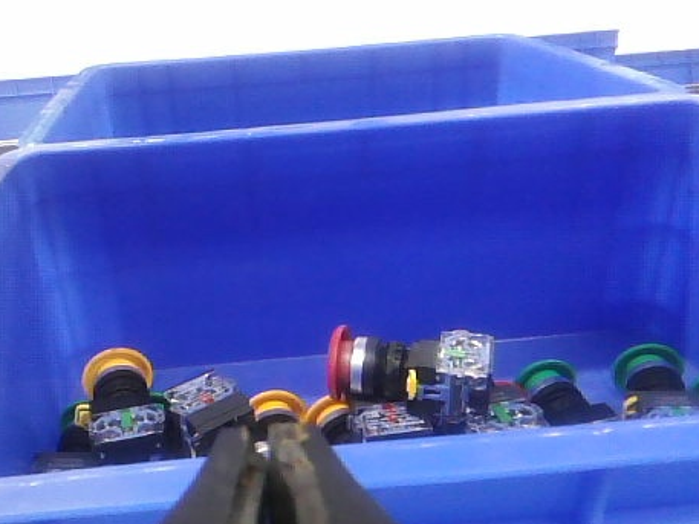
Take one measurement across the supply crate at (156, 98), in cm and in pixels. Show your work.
Real size: about 42.5 cm
Edge pixels: (48, 106), (605, 64)
Size in pixels = sqrt((605 - 48)^2 + (106 - 64)^2) = 559 px
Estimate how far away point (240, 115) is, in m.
0.760
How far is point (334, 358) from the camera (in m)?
0.371
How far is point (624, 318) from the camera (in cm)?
51.2
